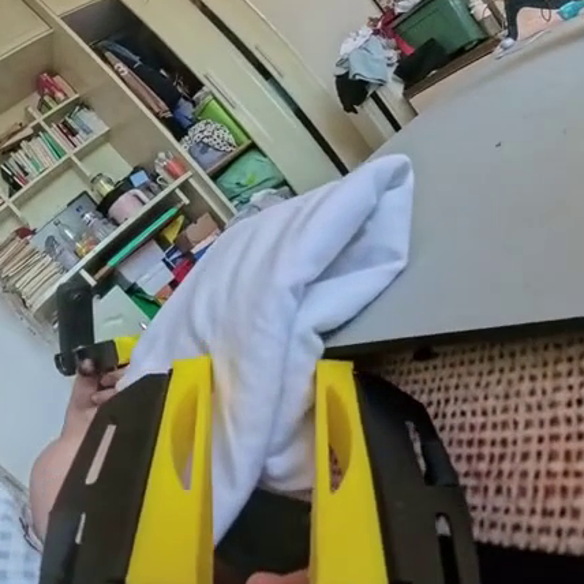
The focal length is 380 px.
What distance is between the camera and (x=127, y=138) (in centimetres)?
251.5

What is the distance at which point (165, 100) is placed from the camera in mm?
2355

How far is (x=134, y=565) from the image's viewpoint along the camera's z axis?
52 mm

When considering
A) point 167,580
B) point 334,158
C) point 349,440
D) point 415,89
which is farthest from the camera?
point 334,158

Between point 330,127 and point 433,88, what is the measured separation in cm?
112.3

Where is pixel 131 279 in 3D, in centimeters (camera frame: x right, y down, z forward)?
(-101.0, -10.7, 232.0)

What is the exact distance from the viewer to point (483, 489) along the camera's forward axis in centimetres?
8.6

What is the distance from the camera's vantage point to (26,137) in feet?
7.362

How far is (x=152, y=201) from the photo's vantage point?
7.256 feet

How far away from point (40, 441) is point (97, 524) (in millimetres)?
2802

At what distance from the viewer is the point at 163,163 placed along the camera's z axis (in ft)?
7.690

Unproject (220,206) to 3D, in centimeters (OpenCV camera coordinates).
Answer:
(-44.5, -55.0, 241.9)

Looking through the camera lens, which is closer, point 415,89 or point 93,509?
point 93,509

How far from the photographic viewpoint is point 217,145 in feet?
8.196

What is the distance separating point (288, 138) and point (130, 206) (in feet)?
3.948

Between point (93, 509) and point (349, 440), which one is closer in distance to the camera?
point (93, 509)

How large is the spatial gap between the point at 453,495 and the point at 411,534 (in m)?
0.016

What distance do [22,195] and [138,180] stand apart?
811 millimetres

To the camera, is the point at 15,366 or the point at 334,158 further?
the point at 334,158

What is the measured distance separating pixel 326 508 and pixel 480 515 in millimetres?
48

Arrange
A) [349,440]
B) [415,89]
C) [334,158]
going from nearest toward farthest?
1. [349,440]
2. [415,89]
3. [334,158]

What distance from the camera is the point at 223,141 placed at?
2.519 m

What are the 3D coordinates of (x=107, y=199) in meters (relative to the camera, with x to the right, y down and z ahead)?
(-1.148, -0.620, 2.258)
